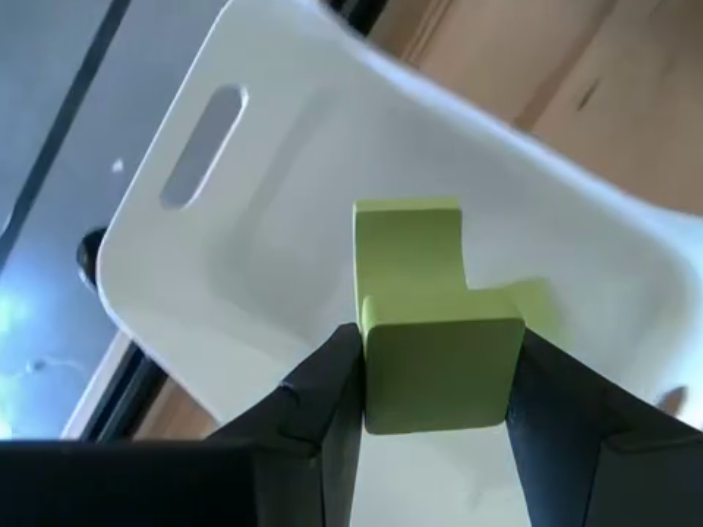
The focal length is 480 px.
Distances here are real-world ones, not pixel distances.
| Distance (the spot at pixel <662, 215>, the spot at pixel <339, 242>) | 0.141 m |
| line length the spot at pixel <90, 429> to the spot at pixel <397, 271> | 0.243 m |
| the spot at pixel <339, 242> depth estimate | 0.234 m |
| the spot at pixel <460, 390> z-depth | 0.095 m |
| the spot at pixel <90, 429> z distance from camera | 0.283 m |
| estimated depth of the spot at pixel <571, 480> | 0.067 m |
